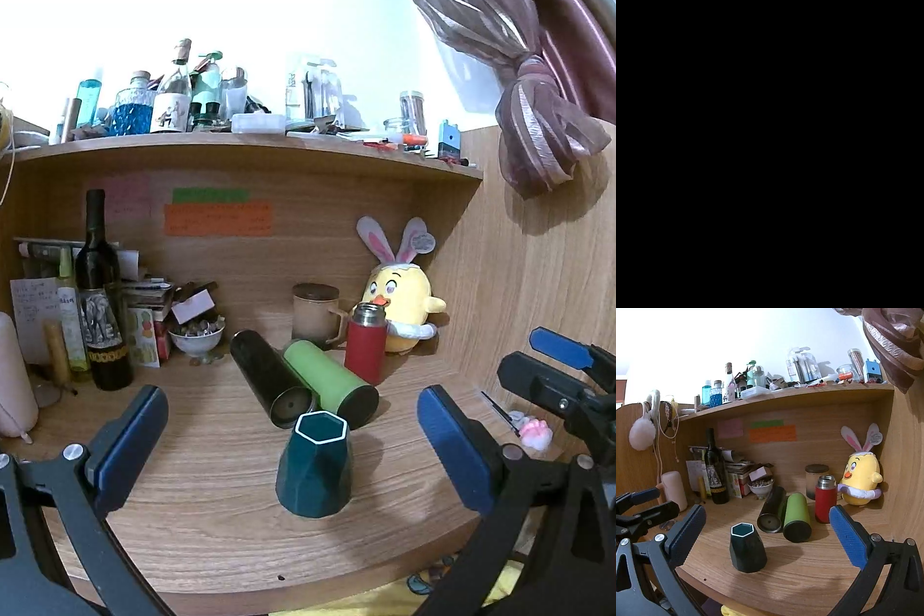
Operator: How much distance separates the camera from the surface at (x=356, y=380)?
(a) 21.2 inches
(b) 30.7 inches
(c) 14.6 inches
(d) 10.1 inches
Robot: c
Operator: Let me check the distance from the bench seen at (x=206, y=480) to the overhead shelf seen at (x=244, y=145).
(a) 33.0 inches
(b) 15.2 inches
(c) 22.4 inches
Robot: b
Operator: How far off is the dark green six-sided cup seen at (x=314, y=468) from whoever took this picture?
(a) 8.8 inches
(b) 12.7 inches
Robot: a
Operator: Say the depth of the overhead shelf seen at (x=244, y=145).
(a) 4.7 inches
(b) 9.2 inches
(c) 12.9 inches
(d) 6.6 inches
Robot: c
Operator: How far does the surface at (x=326, y=381) lie from the point of view of this shot?
(a) 7.5 inches
(b) 15.2 inches
Robot: b
